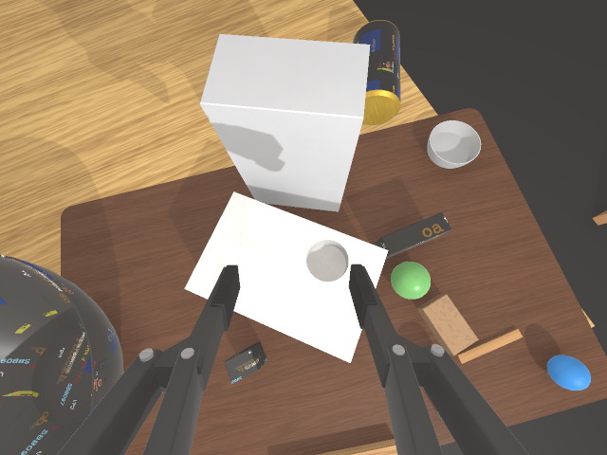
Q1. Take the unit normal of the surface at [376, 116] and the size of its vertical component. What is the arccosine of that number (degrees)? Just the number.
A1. 90

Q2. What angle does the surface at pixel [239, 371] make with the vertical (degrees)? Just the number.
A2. 90

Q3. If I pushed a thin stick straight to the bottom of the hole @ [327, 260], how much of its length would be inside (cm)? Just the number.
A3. 2.4

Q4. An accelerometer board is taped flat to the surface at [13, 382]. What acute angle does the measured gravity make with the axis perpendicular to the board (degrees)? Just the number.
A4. 50

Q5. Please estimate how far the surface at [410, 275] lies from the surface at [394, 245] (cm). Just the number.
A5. 3.7

